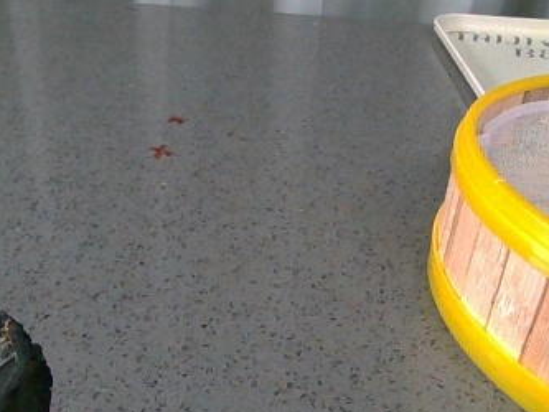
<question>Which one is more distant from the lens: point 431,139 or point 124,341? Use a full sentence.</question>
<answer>Measured from the camera, the farther of point 431,139 and point 124,341 is point 431,139.</answer>
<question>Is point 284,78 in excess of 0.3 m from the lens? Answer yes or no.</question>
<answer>yes</answer>
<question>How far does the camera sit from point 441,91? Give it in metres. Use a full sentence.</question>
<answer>From the lens, point 441,91 is about 0.516 m away.</answer>
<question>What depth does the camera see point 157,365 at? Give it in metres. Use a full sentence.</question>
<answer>Along the camera's viewing axis, point 157,365 is 0.241 m out.</answer>
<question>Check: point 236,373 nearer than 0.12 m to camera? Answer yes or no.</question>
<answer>no</answer>
